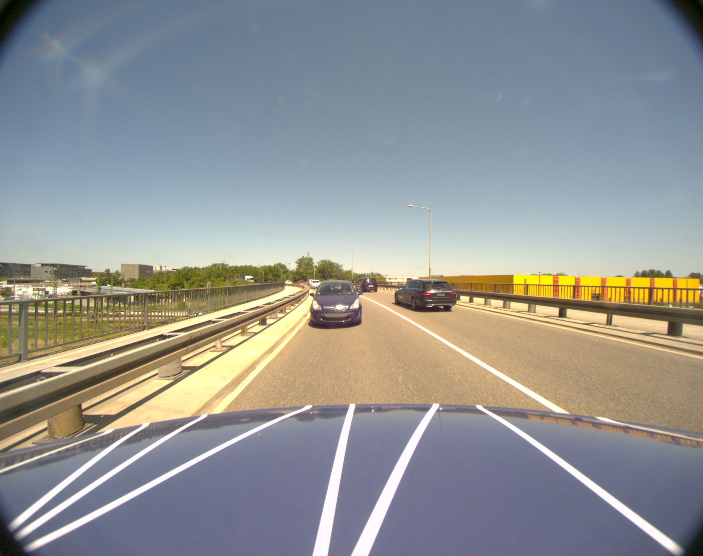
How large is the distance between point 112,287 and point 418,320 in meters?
85.7

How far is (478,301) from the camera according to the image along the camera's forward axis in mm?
14708

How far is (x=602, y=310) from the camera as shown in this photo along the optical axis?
6602 mm

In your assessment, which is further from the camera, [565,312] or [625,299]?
[625,299]

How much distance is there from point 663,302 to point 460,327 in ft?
20.8

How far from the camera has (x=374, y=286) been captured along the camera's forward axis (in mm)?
25923

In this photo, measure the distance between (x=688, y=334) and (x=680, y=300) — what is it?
1.99m

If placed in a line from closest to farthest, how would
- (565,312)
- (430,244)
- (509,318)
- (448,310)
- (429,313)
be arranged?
(565,312)
(509,318)
(429,313)
(448,310)
(430,244)

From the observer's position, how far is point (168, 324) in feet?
23.8

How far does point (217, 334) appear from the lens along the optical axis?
4.24 metres

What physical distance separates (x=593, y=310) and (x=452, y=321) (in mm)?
3728

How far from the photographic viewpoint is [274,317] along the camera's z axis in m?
8.62

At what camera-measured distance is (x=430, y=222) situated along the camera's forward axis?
24.7 metres

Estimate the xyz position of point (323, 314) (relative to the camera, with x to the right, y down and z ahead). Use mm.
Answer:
(-893, 1015, 7469)

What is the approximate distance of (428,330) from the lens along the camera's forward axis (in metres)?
7.45

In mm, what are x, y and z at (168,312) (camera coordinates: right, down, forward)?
(-5438, 929, 7268)

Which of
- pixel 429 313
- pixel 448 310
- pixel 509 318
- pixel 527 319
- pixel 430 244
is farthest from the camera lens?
pixel 430 244

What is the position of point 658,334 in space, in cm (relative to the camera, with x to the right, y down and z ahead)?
(742, 131, 600)

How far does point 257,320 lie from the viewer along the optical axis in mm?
6322

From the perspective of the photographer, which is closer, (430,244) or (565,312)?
(565,312)

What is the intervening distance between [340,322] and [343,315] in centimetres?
27

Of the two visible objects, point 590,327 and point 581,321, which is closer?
point 590,327

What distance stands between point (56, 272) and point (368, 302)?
8247cm
